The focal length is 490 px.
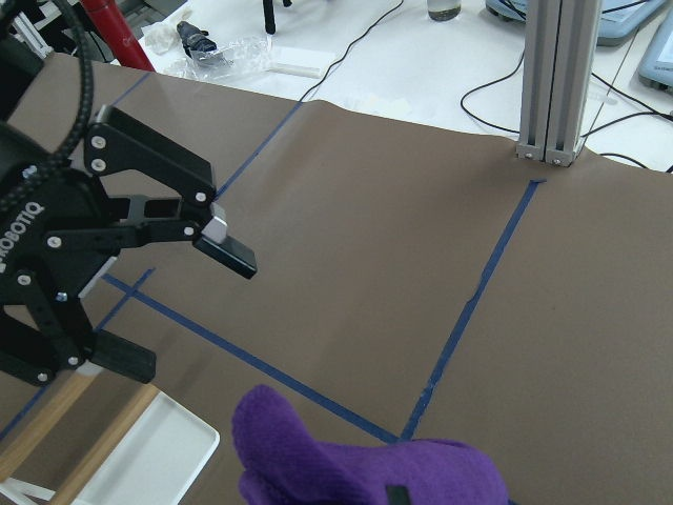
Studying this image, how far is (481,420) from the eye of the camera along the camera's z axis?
1.425 ft

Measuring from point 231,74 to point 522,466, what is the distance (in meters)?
0.993

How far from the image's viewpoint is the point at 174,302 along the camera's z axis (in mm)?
610

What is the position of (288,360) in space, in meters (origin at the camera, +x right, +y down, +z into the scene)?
(-0.053, 0.117, 0.520)

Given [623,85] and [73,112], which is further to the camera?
[73,112]

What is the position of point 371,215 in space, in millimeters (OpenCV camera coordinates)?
(43, -45, 616)

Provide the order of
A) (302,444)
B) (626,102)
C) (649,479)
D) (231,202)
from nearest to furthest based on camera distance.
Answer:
(302,444) → (649,479) → (231,202) → (626,102)

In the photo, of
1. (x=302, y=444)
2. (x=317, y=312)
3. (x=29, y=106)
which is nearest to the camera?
(x=302, y=444)

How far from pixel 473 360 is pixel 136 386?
370mm

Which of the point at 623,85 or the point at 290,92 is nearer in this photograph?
the point at 623,85

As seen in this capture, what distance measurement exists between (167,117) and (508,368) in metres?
0.726

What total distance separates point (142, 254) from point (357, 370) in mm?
365

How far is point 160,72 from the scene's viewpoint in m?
1.189

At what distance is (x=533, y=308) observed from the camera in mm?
487

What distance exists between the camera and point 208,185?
26.4cm

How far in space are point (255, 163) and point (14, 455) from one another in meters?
0.476

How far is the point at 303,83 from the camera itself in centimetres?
102.9

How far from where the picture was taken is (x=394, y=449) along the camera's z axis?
225mm

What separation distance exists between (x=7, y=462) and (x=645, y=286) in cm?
59.0

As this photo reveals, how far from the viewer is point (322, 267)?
58.5 cm

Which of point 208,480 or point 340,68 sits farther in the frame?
point 340,68

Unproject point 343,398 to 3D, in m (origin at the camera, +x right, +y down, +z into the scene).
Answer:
(0.005, 0.145, 0.480)

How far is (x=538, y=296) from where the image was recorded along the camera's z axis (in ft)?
1.618
